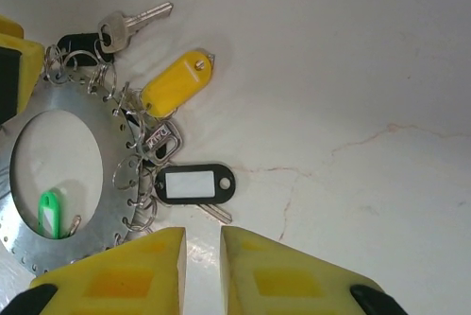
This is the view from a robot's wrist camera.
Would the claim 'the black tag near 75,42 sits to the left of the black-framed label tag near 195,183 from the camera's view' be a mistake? No.
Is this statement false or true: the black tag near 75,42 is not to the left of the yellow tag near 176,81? False.
